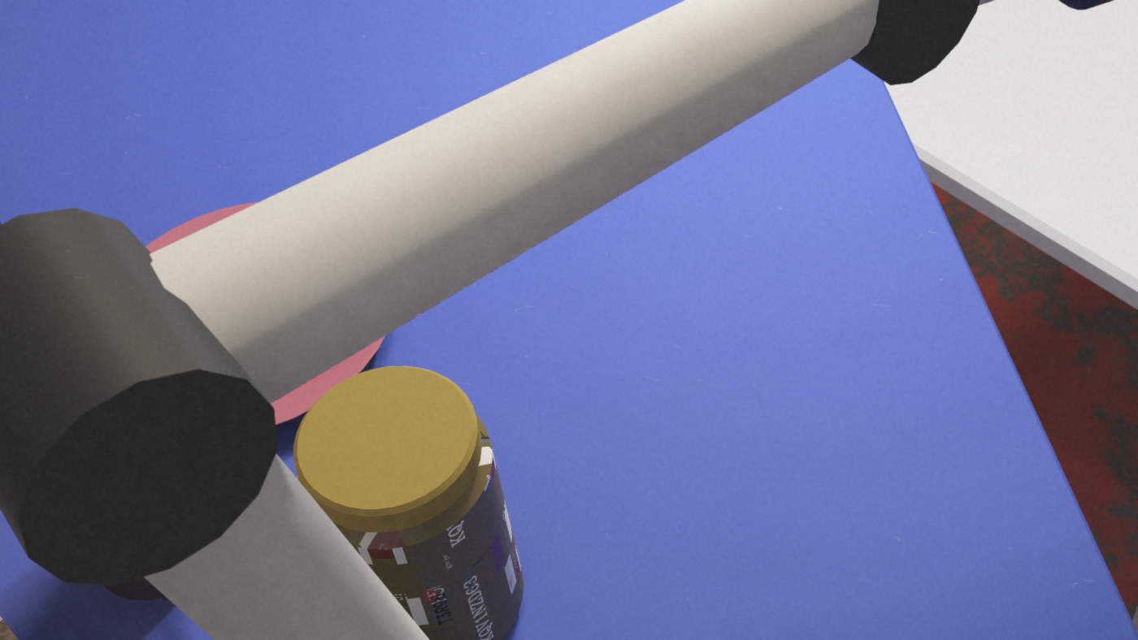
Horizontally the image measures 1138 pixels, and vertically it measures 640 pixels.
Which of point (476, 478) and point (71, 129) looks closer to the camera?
point (476, 478)

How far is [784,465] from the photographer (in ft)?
2.34

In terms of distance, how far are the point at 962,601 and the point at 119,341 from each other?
0.47 metres

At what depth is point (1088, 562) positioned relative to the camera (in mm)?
663

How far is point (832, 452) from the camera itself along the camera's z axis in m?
0.72

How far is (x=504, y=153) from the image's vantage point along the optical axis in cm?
36.7

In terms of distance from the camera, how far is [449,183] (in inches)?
13.93

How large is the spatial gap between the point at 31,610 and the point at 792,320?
0.40m

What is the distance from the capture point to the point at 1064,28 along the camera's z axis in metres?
1.38

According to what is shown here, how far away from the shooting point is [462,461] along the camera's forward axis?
1.902 ft

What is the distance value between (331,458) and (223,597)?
0.25 meters

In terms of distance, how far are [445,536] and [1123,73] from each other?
966mm

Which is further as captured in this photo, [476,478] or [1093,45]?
[1093,45]

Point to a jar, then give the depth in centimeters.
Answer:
(416, 497), 57.0 centimeters

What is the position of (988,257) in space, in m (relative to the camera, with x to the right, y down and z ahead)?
(0.508, -0.075, 1.814)

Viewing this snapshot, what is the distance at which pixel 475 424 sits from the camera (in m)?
0.59

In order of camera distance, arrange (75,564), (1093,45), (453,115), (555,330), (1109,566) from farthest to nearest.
1. (1109,566)
2. (1093,45)
3. (555,330)
4. (453,115)
5. (75,564)

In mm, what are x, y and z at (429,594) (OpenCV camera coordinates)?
(-57, 111, 608)
